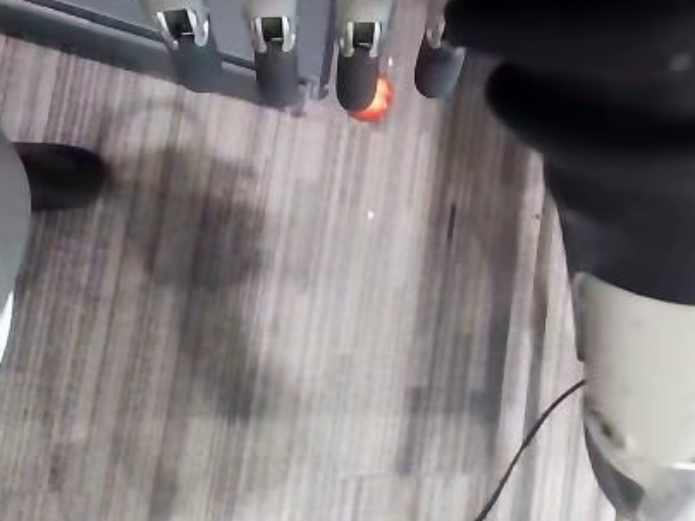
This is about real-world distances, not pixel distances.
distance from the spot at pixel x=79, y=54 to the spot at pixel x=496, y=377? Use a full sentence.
A straight line from the spot at pixel x=79, y=54 to the spot at pixel x=496, y=377 would be 27.0 in long.

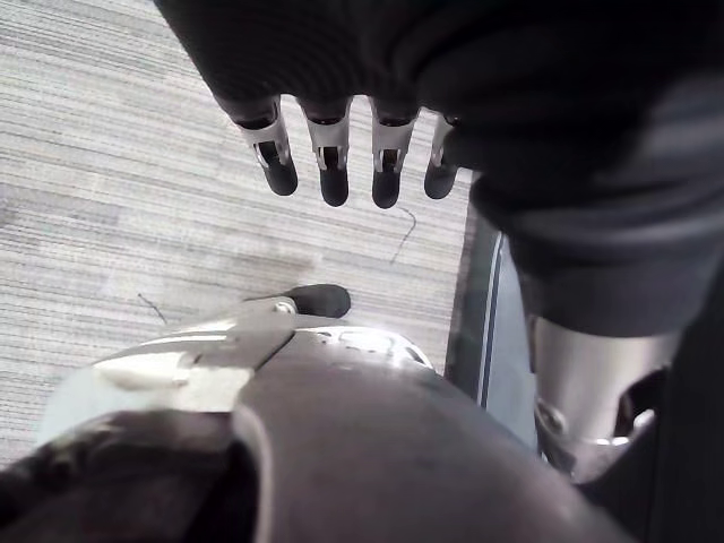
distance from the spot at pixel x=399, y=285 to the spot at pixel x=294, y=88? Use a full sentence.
A straight line from the spot at pixel x=399, y=285 to the spot at pixel x=294, y=88 would be 20.9 in long.

